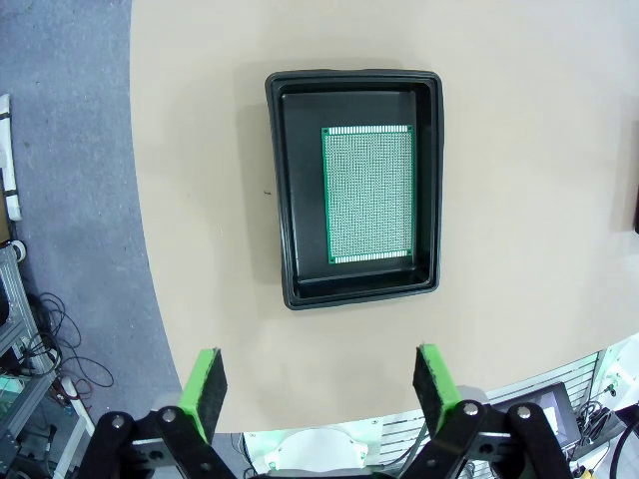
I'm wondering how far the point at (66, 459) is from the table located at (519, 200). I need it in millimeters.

1787 mm.

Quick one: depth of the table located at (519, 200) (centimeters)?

33.2 cm.

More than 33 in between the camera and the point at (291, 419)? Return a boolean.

False

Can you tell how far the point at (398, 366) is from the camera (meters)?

0.374 m.

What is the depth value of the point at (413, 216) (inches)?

12.5 in.

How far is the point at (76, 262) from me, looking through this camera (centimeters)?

112.2 cm.

